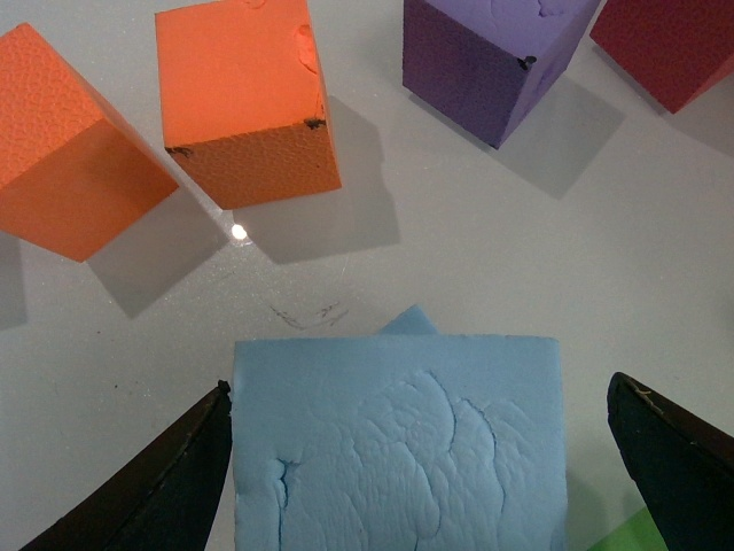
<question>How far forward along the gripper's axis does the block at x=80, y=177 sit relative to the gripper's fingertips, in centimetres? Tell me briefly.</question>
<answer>9.7 cm.</answer>
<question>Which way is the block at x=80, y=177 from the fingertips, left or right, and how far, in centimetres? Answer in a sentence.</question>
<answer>It comes to 12.1 cm to the left.</answer>
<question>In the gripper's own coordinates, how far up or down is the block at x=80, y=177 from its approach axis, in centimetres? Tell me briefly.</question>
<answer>Just 1.6 cm up.</answer>
